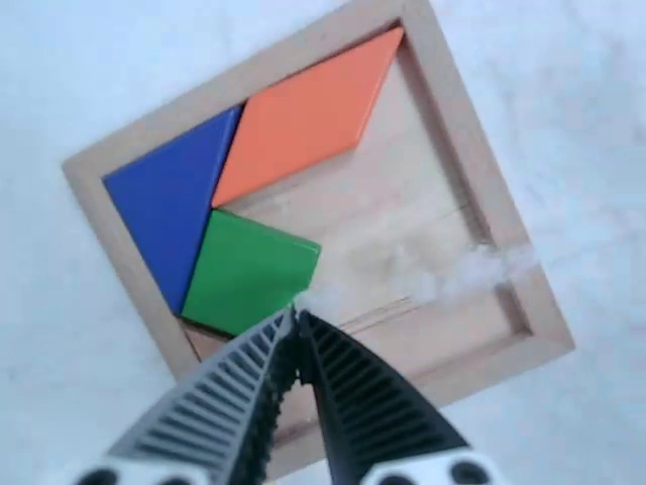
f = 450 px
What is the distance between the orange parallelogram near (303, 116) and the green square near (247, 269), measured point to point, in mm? 53 mm.
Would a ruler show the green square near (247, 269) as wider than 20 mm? Yes.
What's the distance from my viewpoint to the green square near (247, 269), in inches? 6.0 in.
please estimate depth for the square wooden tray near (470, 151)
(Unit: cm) 14.5 cm.
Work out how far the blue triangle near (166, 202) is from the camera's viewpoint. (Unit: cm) 14.9 cm.
